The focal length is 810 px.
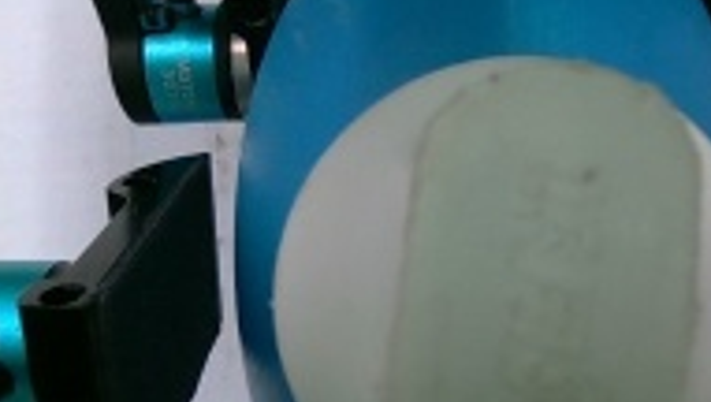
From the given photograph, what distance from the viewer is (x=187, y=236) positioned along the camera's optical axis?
105 millimetres

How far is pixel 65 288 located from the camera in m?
0.080

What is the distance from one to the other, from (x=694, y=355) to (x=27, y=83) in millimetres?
356

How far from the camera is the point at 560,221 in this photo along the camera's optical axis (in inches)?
2.39

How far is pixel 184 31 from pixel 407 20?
5.8 centimetres

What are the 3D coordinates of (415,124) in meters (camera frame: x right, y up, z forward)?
(0.005, 0.006, 0.063)

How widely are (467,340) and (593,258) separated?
1.2 centimetres

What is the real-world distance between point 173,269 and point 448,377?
0.045 metres

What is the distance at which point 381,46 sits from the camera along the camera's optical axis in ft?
0.256

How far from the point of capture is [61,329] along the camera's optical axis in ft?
0.247

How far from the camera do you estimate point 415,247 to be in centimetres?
6.2

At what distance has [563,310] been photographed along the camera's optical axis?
6.1 cm

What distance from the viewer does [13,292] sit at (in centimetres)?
8.7

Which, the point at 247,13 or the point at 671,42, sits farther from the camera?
the point at 247,13

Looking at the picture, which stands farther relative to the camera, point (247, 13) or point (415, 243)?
point (247, 13)

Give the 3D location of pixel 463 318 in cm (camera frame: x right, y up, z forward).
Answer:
(0.8, -0.9, 6.2)

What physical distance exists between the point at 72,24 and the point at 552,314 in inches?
13.61

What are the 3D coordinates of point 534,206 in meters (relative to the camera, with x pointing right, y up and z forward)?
(0.014, 0.000, 0.061)

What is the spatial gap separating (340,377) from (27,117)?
34.0 cm

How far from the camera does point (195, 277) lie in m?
0.111
